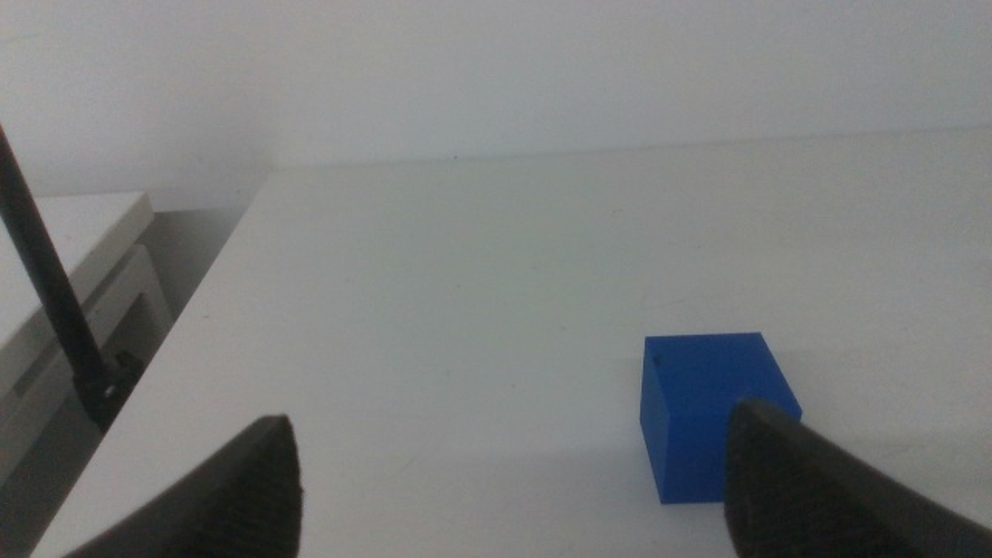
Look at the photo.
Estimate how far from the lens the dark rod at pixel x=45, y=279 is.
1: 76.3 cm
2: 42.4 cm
2
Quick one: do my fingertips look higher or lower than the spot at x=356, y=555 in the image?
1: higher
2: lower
1
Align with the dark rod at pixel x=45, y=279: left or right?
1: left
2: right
1
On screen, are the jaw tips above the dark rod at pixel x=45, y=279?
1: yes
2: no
2
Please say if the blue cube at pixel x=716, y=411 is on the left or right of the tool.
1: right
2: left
1
